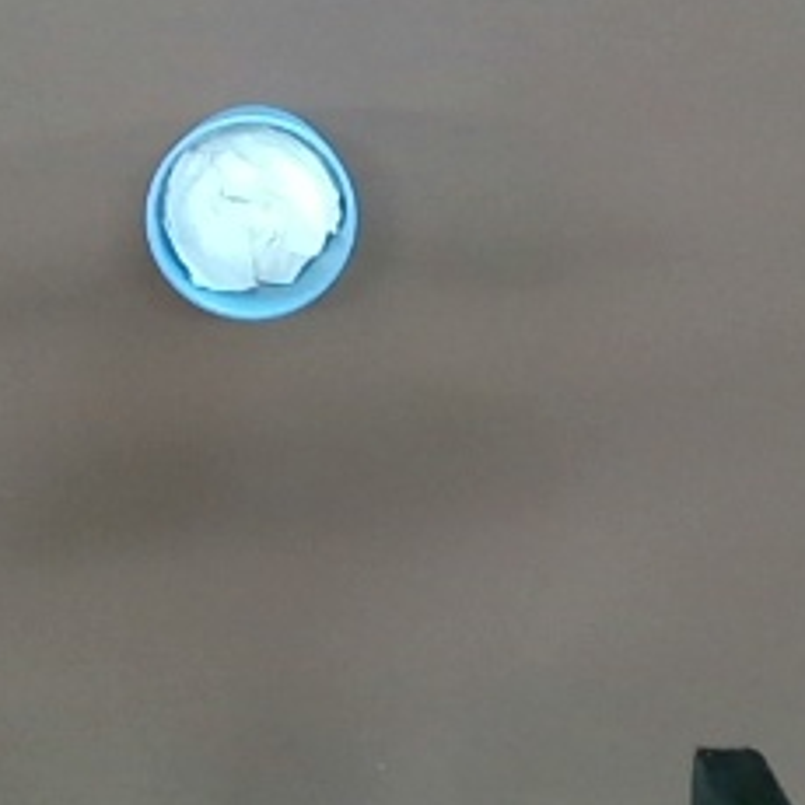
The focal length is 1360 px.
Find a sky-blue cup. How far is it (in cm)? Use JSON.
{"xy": [267, 302], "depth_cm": 53.6}
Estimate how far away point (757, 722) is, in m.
0.708
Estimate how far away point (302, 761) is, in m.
0.691
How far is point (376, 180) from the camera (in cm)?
61.8
